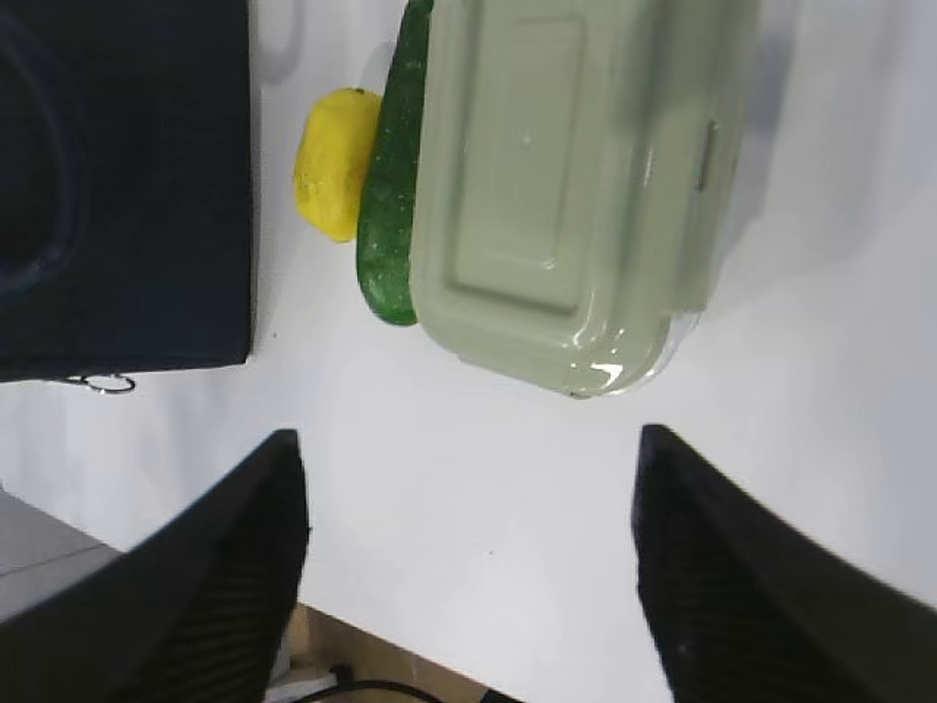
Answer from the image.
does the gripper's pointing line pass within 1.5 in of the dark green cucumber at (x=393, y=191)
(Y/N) Y
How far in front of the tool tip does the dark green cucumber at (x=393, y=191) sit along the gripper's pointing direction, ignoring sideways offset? 185 mm
